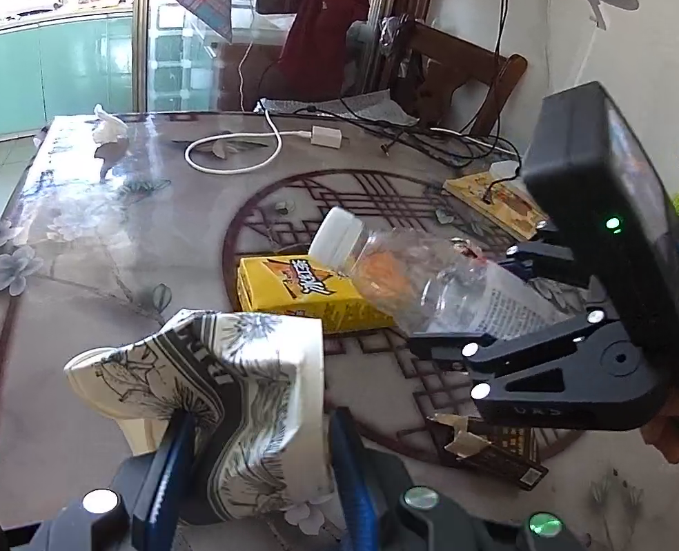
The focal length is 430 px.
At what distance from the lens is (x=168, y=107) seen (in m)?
1.085

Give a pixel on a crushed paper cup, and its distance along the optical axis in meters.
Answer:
(239, 390), 0.102 meters

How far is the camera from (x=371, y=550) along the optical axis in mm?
66

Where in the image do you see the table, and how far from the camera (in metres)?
(101, 266), 0.331 metres

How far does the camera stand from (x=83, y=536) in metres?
0.054

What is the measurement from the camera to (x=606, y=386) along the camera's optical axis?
0.434 feet

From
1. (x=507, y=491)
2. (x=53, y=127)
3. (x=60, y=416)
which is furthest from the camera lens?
(x=53, y=127)

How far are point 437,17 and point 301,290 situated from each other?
106.9cm

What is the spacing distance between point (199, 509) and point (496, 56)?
37.63 inches

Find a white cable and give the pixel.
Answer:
(232, 149)

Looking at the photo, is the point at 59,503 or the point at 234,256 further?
the point at 234,256

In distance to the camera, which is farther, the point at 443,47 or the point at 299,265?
the point at 443,47

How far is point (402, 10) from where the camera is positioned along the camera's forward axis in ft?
3.479

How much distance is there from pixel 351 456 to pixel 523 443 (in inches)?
9.35

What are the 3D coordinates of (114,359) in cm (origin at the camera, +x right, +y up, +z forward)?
(-5.8, -2.2, 9.8)

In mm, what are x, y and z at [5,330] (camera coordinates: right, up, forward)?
(-256, -39, 253)

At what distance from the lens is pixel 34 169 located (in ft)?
1.402

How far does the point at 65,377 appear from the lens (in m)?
0.242

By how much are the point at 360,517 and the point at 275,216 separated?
396mm

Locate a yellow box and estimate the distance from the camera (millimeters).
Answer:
[308,294], 309 millimeters

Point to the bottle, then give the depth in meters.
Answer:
(433, 280), 0.210 meters

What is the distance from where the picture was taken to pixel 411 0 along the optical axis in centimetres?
102.9
